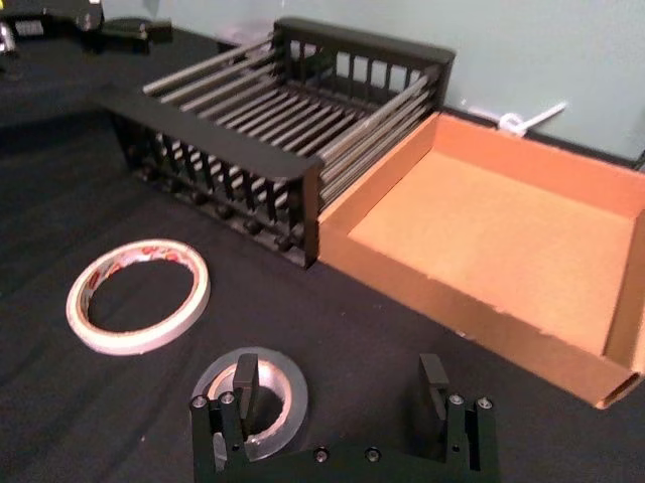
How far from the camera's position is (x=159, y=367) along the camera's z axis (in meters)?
0.24

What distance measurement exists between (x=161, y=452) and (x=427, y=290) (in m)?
0.17

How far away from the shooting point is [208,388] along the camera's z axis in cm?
21.3

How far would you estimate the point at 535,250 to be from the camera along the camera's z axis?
1.012 ft

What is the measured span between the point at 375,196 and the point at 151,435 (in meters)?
0.23

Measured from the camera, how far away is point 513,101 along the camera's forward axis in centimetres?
44.4

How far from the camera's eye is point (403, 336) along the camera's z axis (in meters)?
0.25

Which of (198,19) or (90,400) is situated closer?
(90,400)

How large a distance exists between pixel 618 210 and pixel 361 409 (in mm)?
286

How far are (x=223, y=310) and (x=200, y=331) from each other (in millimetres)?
21

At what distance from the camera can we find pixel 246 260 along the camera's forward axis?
304 millimetres

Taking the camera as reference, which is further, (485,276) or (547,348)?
(485,276)

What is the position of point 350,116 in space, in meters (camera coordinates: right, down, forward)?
(0.028, -0.146, 0.441)

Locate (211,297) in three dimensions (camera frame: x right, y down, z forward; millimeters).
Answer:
(-80, 35, 278)

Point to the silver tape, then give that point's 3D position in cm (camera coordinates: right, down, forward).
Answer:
(287, 386), at (-2.0, 7.4, 21.1)

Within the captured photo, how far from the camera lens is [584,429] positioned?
21.2cm

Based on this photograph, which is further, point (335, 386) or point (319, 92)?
point (319, 92)

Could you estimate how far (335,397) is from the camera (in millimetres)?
225
